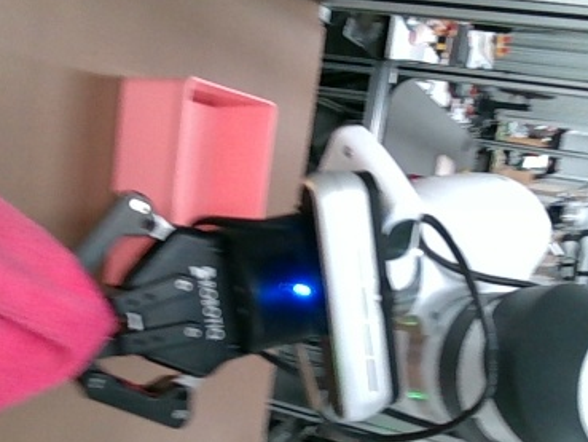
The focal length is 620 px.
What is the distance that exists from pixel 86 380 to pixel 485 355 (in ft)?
0.70

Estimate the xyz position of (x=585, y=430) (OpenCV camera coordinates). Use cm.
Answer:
(16.5, 11.7, 32.5)

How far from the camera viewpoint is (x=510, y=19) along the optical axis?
1244 mm

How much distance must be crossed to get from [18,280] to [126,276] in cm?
6.0

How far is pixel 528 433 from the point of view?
13.05 inches

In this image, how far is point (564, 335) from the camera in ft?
1.09

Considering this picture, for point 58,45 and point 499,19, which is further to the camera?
point 499,19

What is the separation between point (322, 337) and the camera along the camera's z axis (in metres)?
0.34

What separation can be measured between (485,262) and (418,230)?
0.07 m

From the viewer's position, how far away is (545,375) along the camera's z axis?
32.7 cm

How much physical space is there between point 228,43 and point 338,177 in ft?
2.52

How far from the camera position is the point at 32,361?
0.902 feet

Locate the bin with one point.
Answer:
(195,155)

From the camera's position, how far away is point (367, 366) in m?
0.32

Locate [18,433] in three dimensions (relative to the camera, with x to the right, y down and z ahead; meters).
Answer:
(-0.323, 0.250, 0.731)

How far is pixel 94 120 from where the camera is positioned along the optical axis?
780mm

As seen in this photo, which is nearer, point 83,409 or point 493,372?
point 493,372

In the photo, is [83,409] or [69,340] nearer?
[69,340]
